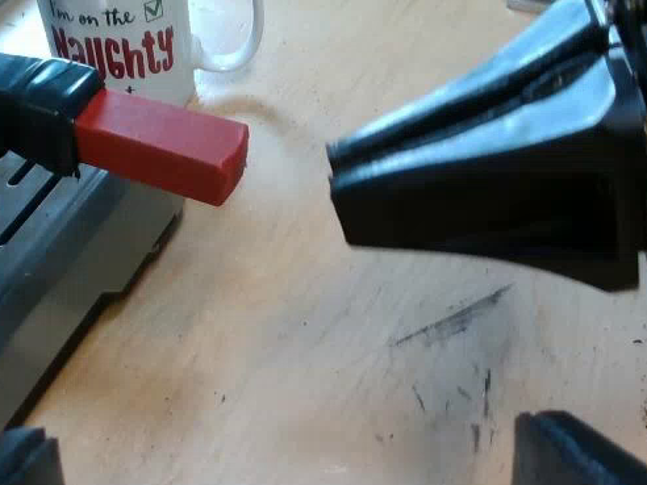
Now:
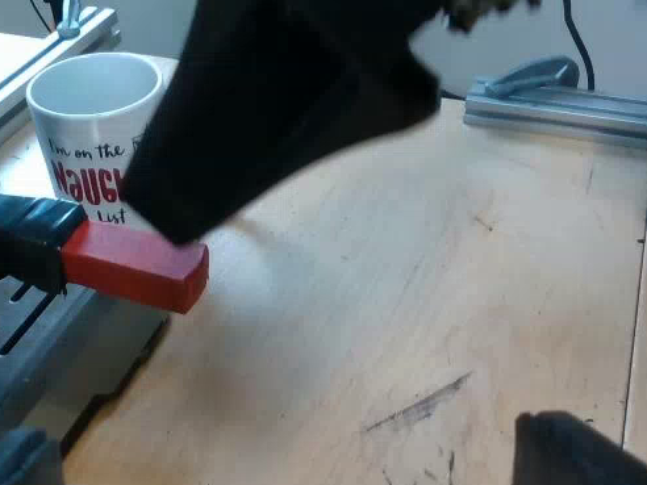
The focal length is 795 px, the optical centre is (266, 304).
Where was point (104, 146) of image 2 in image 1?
[112, 11]
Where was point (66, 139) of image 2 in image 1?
[69, 2]
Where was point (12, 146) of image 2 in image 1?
[6, 12]
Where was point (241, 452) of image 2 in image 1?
[260, 361]
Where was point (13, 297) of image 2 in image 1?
[11, 180]
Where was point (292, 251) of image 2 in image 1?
[316, 144]
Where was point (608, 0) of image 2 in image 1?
out of view
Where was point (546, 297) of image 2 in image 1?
hidden
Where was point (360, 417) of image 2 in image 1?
[390, 328]
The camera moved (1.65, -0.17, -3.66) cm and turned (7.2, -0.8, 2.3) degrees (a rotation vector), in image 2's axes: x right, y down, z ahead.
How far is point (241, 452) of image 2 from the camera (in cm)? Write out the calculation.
In image 1: (260, 361)
Lens distortion: small
Without the rotation = (260, 361) rotated by (-7.2, 0.8, -2.3) degrees = (275, 463)
Parallax in x = 275 - 241 = 34 px
Pixels from centre = 275 - 266 = 9 px
Depth = (focal length × move right - pixels from centre × move ahead) / parallax = (795 × 1.65 - 9 × (-3.66)) / 34 = (1311.75 - (-32.94)) / 34 = 1344.69 / 34 = 39.5 cm
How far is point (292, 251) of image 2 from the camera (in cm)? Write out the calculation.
In image 1: (316, 144)
Lens distortion: small
Without the rotation = (316, 144) rotated by (-7.2, 0.8, -2.3) degrees = (322, 244)
Parallax in x = 322 - 292 = 30 px
Pixels from centre = 322 - 266 = 56 px
Depth = (focal length × move right - pixels from centre × move ahead) / parallax = (795 × 1.65 - 56 × (-3.66)) / 30 = (1311.75 - (-204.96)) / 30 = 1516.71 / 30 = 50.6 cm
